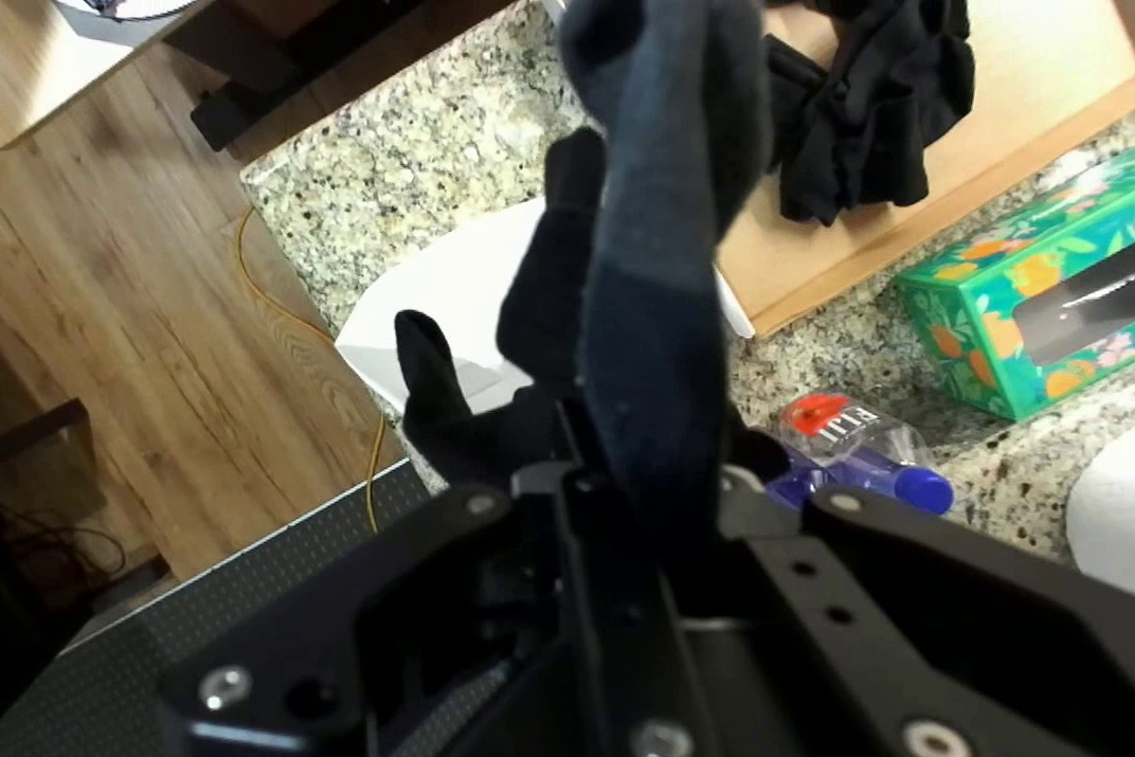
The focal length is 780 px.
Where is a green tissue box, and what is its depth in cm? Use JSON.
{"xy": [1027, 300], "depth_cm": 57.5}
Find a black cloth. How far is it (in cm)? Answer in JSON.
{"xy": [863, 112], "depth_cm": 59.6}
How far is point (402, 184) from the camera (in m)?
0.639
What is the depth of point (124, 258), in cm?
150.3
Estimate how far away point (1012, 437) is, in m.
0.586
